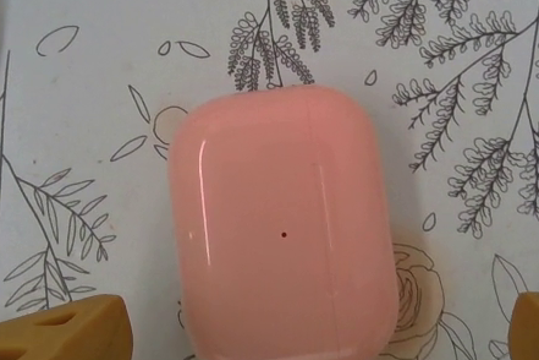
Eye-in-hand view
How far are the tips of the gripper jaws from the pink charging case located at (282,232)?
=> 1.8 cm.
